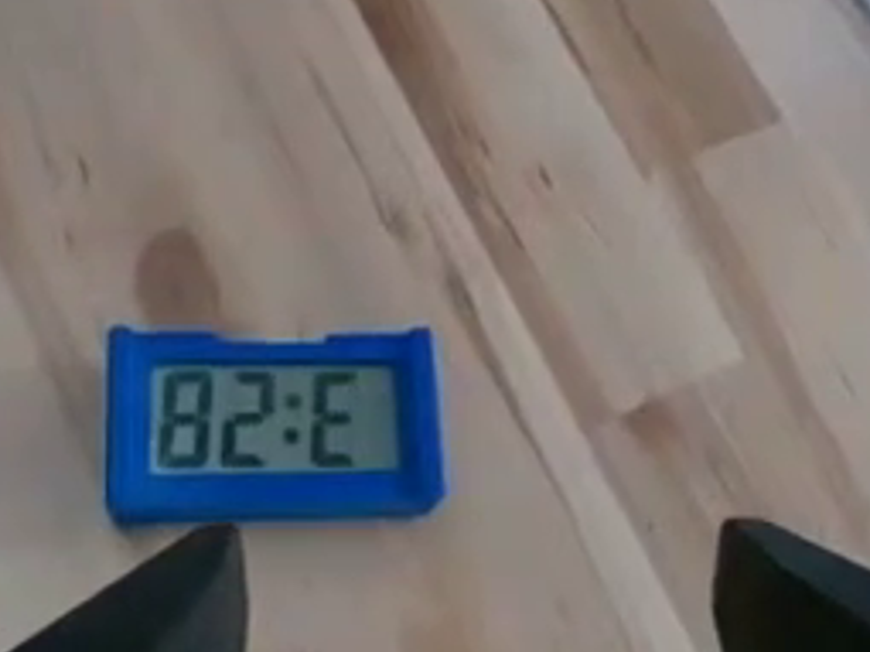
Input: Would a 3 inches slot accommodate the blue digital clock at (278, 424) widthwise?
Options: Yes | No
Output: Yes
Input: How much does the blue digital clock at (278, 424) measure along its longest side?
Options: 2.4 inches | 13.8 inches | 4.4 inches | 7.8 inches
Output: 2.4 inches
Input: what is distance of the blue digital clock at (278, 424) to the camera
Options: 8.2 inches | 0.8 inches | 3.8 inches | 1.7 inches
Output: 8.2 inches
